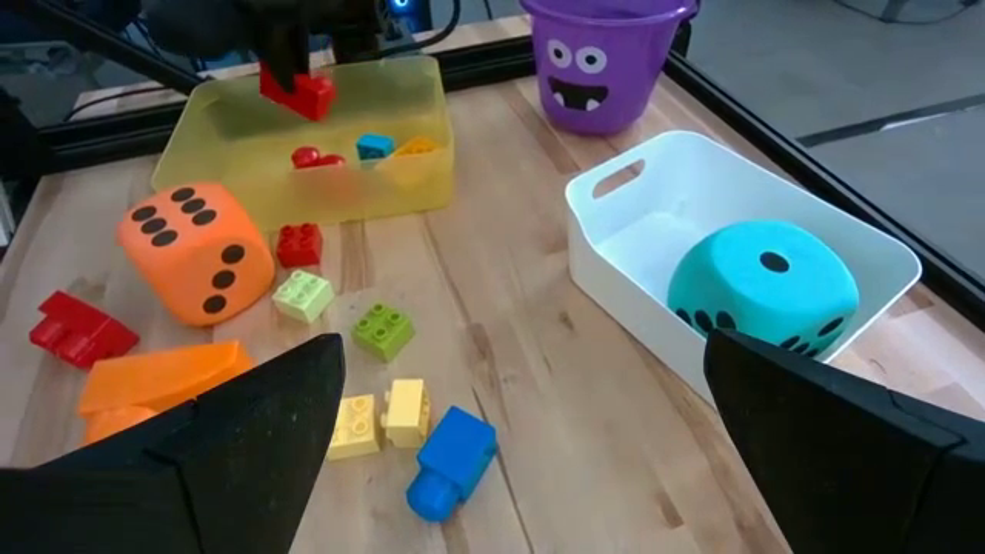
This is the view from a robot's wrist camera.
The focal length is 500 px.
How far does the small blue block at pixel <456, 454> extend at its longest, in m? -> 0.059
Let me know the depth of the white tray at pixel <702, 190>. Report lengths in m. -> 0.426
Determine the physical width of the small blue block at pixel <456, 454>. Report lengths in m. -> 0.036
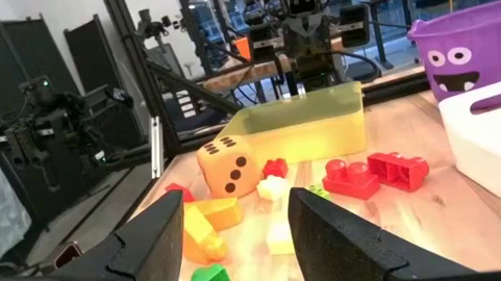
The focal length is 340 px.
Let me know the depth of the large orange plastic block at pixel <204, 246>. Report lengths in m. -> 0.392
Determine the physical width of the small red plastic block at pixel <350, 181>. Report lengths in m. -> 0.042
